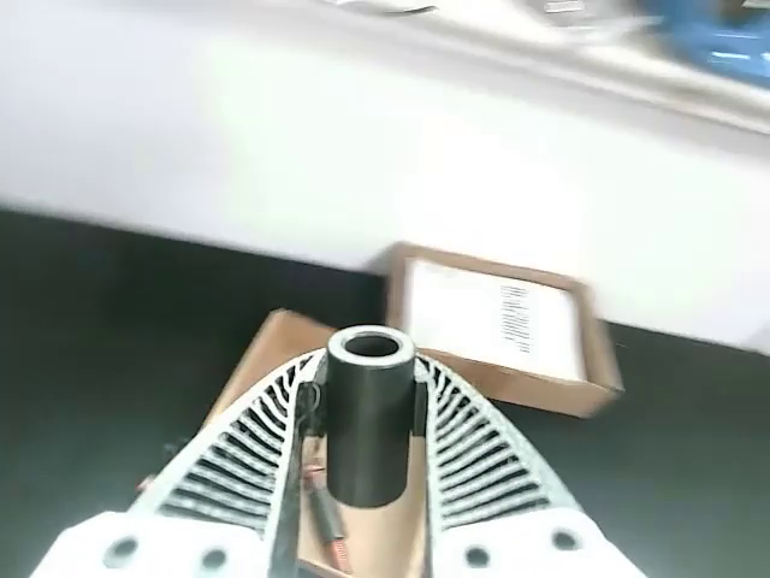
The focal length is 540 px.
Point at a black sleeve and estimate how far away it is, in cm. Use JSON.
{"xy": [369, 422], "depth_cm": 11.9}
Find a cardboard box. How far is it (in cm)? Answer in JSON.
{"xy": [267, 343], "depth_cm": 42.2}
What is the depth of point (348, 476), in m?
0.128
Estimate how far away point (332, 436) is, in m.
0.126
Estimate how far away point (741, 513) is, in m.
0.450
